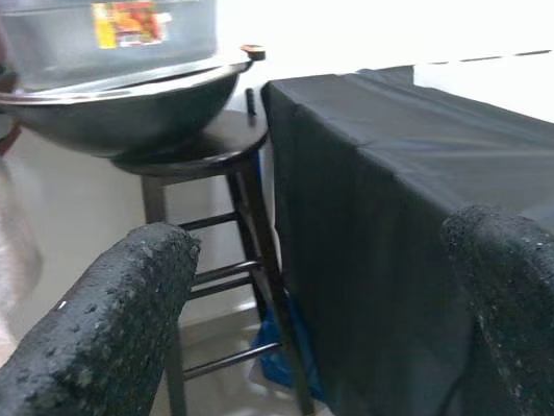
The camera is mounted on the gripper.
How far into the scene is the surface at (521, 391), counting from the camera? 2.9in.
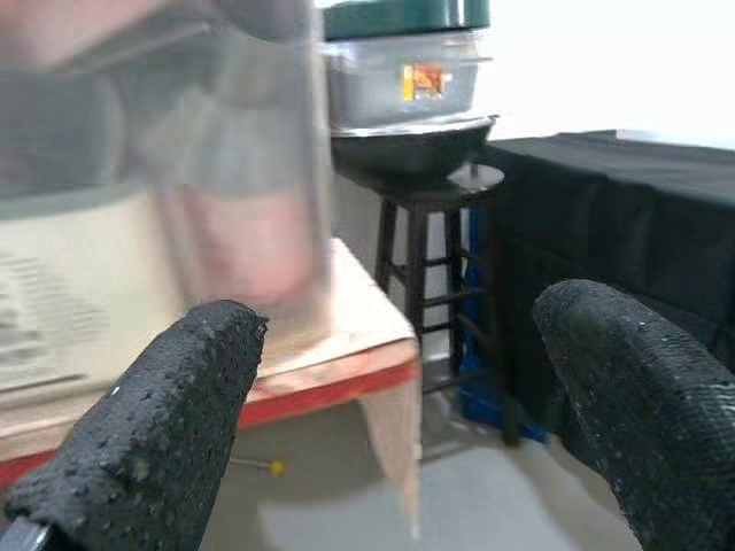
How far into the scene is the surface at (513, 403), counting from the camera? 44.8in.
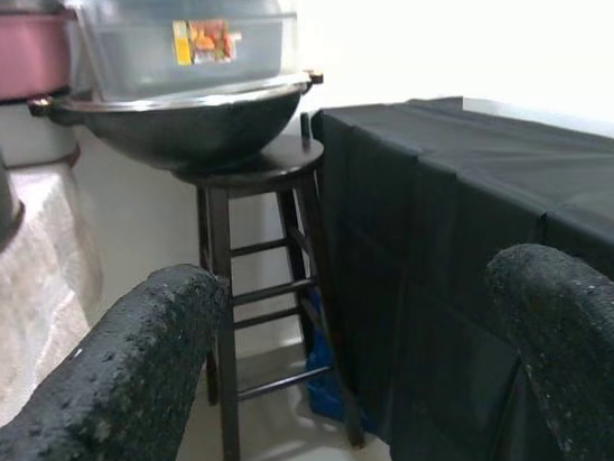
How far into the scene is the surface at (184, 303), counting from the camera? 3.3in.
